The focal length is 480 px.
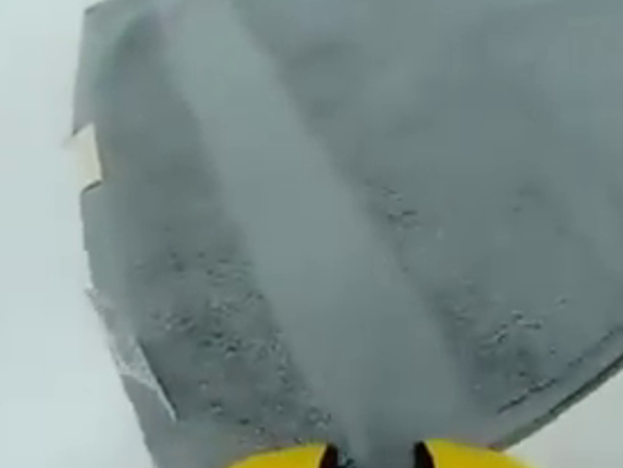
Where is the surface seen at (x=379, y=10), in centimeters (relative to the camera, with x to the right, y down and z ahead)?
(3.3, -11.8, 23.5)

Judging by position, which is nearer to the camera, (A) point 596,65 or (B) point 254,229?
(B) point 254,229

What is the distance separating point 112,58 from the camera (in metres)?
0.264

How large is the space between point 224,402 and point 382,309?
5.5 cm

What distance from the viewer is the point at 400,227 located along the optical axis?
15.9cm

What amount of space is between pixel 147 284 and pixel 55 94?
16.7cm

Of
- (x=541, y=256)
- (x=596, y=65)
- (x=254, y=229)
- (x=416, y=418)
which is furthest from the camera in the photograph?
(x=596, y=65)

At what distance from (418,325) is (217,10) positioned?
22.1cm

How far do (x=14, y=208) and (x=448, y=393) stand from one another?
0.213 m

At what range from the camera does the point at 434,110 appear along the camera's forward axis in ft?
0.621

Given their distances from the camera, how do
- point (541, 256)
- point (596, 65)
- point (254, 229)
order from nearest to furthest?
point (541, 256)
point (254, 229)
point (596, 65)

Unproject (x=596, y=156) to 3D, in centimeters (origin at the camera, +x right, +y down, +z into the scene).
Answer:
(11.0, -3.1, 16.4)

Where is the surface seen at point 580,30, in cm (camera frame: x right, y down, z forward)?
(13.5, -10.7, 20.6)

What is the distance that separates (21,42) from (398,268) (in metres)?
0.355

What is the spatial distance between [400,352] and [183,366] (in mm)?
67

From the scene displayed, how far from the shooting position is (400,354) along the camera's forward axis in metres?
0.135

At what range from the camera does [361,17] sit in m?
0.234

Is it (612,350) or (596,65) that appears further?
(596,65)

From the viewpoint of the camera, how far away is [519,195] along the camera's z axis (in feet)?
0.527

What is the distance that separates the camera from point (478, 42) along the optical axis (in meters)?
0.210

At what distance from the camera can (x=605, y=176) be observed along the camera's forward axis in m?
0.158

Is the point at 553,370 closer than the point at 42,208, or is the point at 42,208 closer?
the point at 553,370

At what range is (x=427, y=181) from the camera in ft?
0.551
